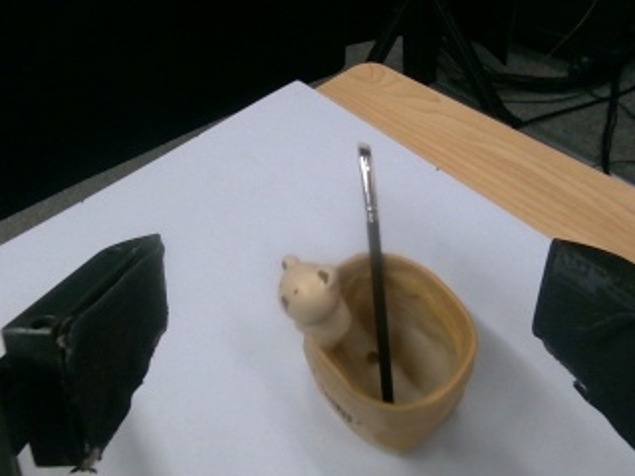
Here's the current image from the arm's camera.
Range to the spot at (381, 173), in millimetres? Looks like 350 mm.
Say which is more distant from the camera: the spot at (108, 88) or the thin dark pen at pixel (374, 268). The more distant is the spot at (108, 88).
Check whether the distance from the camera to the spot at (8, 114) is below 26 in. nope
